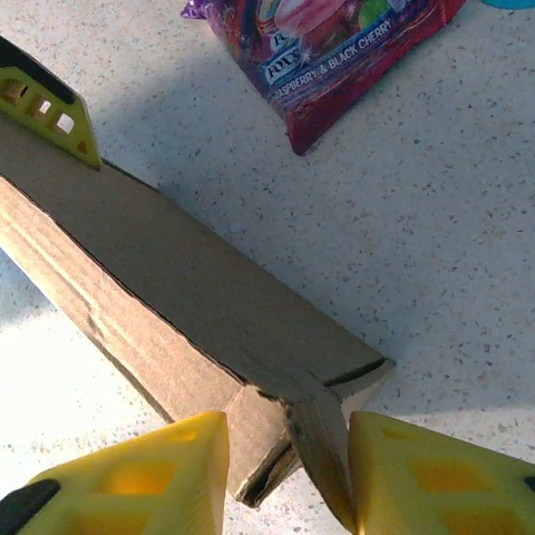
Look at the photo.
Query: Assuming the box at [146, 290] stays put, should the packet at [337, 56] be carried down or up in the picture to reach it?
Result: down
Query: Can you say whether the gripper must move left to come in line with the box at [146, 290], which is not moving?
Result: yep
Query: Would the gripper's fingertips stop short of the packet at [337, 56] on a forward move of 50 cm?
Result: nope
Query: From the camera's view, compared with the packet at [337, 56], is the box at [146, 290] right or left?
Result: left
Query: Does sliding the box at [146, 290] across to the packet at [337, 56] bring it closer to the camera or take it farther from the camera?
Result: farther
